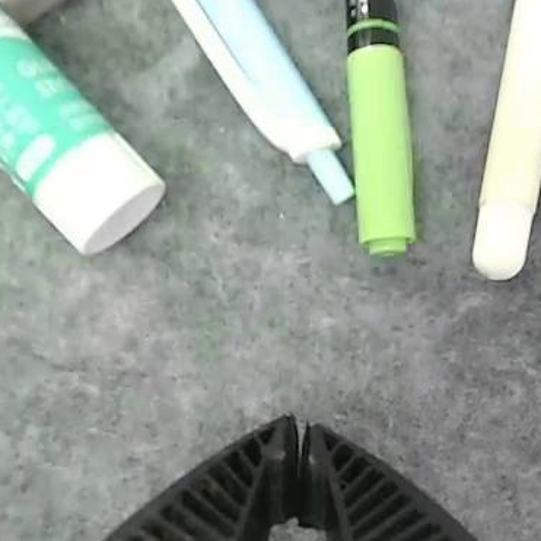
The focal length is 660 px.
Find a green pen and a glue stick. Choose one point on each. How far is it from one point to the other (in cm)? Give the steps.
Green pen: pixel (378, 133), depth ≈ 13.1 cm
Glue stick: pixel (15, 113), depth ≈ 11.3 cm
Offset across the image ≈ 6.3 cm
Depth offset = 13.1 − 11.3 = 1.8 cm
Total distance = √(offset across the image² + depth offset²) = √(6.3² + 1.8²) = 6.6 cm
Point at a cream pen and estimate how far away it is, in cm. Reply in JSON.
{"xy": [524, 118], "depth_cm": 14.2}
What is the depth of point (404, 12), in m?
0.146
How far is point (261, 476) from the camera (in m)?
0.110
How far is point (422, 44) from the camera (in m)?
0.146
